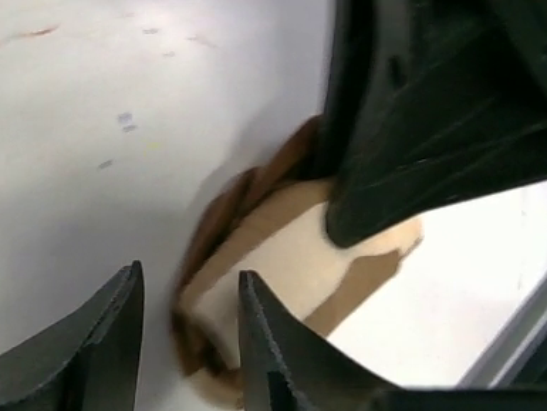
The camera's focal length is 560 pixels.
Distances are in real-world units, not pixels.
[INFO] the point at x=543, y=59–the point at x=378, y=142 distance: 4.2 cm
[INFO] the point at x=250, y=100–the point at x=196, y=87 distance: 2.4 cm
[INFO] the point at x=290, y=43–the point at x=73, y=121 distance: 9.9 cm
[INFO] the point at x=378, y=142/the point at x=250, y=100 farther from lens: The point at x=250, y=100
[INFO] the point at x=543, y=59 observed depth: 12.0 cm
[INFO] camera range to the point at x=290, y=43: 22.5 cm
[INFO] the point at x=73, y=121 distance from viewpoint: 16.4 cm
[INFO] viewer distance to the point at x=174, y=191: 18.5 cm
